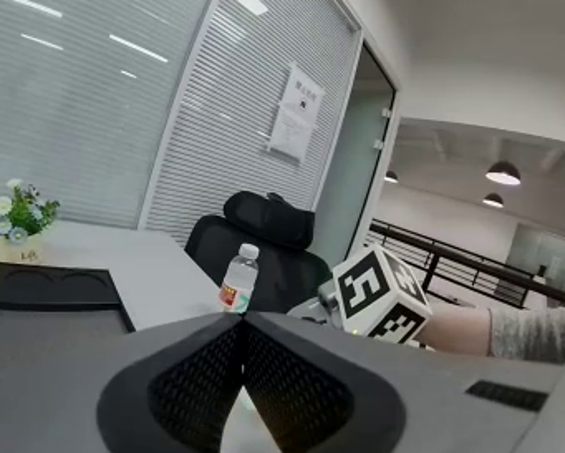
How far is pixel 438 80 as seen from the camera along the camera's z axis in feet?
7.062

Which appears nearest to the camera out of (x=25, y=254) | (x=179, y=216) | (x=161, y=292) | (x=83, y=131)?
(x=25, y=254)

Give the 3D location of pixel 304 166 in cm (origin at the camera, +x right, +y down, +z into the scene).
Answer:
(14.1, -37.3, 155.2)

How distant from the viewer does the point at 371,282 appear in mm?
227

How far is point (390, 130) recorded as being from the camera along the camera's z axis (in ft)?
7.693

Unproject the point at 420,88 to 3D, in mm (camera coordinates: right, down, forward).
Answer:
(1489, -1370, 2258)

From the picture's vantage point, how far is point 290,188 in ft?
5.008

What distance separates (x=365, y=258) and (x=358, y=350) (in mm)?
178

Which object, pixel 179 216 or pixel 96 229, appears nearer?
pixel 96 229

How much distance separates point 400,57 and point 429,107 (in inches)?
22.73

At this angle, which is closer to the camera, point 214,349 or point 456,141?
point 214,349

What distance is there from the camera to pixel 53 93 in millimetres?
528

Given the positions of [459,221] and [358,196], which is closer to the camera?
[358,196]

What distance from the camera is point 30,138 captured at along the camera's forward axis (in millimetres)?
527

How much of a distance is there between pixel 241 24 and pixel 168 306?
1176 millimetres

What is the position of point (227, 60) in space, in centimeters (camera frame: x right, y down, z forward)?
(-22.5, -73.1, 93.2)

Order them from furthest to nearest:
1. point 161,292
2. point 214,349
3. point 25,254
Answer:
point 161,292, point 25,254, point 214,349

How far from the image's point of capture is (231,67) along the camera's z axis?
958 millimetres

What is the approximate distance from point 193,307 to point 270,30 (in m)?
1.280

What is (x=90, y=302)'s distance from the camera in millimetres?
320

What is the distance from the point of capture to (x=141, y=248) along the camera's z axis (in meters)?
0.758

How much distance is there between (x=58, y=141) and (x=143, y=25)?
20.74 inches

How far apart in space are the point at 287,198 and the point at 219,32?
0.992m
